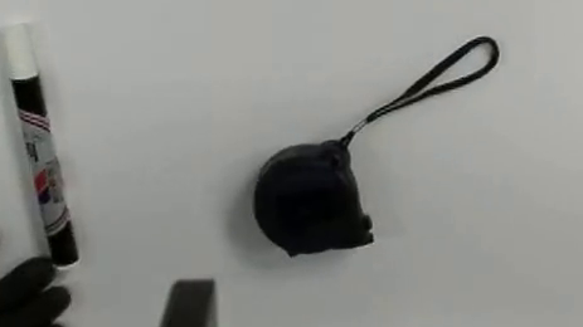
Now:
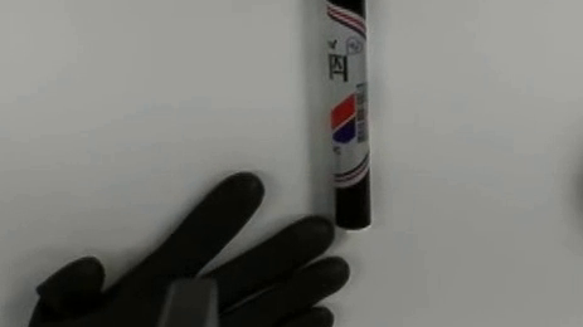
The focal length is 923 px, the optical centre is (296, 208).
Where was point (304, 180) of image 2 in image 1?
[26, 232]
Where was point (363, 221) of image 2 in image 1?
[72, 259]
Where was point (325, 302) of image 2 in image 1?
[58, 320]
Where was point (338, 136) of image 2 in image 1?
[40, 199]
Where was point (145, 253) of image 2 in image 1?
out of view
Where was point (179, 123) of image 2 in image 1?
out of view
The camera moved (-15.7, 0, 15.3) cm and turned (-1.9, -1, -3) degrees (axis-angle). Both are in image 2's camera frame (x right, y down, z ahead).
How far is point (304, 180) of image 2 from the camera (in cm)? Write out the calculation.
Same point in image 1: (26, 232)
Lens distortion: small
Without the rotation = (26, 232) rotated by (1.9, 1, 3) degrees = (43, 188)
Parallax in x = 43 - 304 = -261 px
Pixels from centre = 43 - 296 = -253 px
Depth = (focal length · move right - pixels from centre · move ahead) / parallax = (923 · (-15.7) - (-253) · 15.3) / (-261) = (-14491.1 - (-3870.9)) / (-261) = -10620.2 / (-261) = 40.7 cm
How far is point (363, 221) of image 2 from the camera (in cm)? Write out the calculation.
Same point in image 1: (72, 259)
Lens distortion: small
Without the rotation = (72, 259) rotated by (1.9, 1, 3) degrees = (88, 217)
Parallax in x = 88 - 363 = -275 px
Pixels from centre = 88 - 296 = -208 px
Depth = (focal length · move right - pixels from centre · move ahead) / parallax = (923 · (-15.7) - (-208) · 15.3) / (-275) = (-14491.1 - (-3182.4)) / (-275) = -11308.7 / (-275) = 41.1 cm
